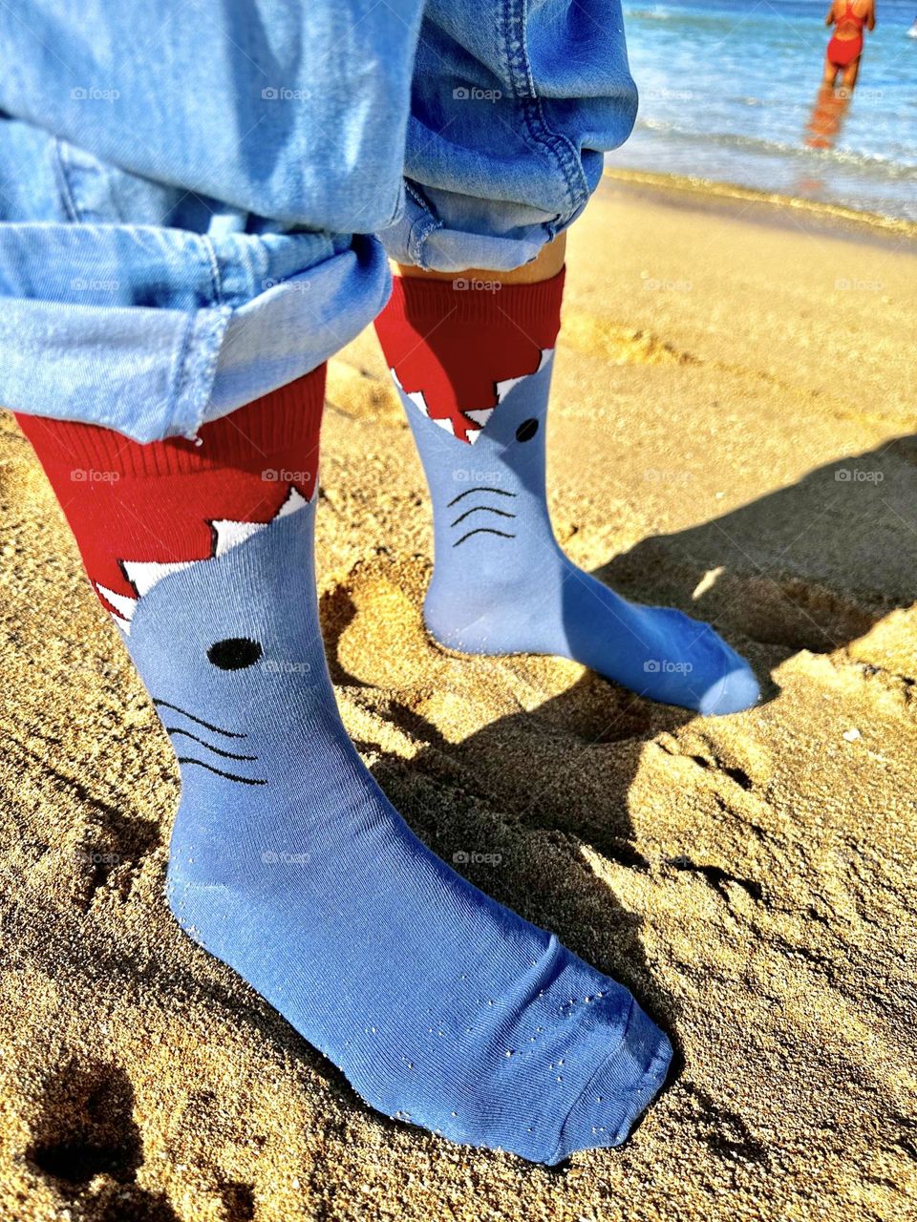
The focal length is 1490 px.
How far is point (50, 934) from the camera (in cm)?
65.5
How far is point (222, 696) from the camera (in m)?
0.592
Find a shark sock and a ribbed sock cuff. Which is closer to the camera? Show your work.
Shark sock: pixel (319, 807), depth ~ 63.9 cm
Ribbed sock cuff: pixel (187, 456), depth ~ 51.8 cm
Depths: 51.8 < 63.9
Closer to the camera: ribbed sock cuff
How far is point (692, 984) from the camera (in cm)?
66.8
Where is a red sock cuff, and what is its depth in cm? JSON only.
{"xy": [179, 483], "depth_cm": 52.6}
